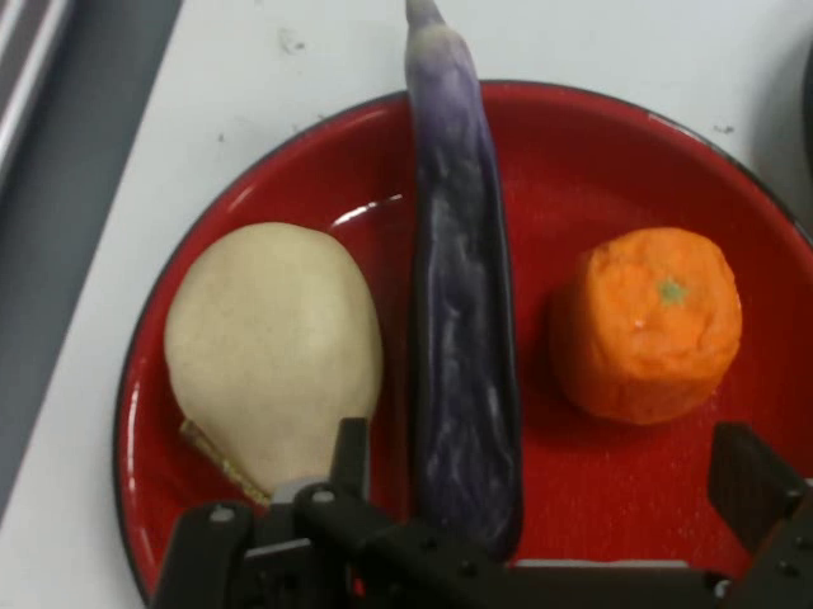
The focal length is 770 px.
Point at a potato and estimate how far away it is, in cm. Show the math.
Position in the image: (273, 357)
Edges: (170, 384), (379, 338)
Size in the image = sqrt((379 - 170)**2 + (384 - 338)**2) = 214 px
Actual size ~ 7.0 cm
Distance from the camera = focal length * actual size / size in the image = 770 * 7.0 / 214 = 25.2 cm
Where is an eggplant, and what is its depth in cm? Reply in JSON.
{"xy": [461, 316], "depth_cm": 24.8}
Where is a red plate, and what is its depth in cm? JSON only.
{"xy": [571, 140], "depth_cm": 28.8}
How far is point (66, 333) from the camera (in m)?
0.34
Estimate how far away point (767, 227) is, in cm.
26.0
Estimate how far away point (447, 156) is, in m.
0.26
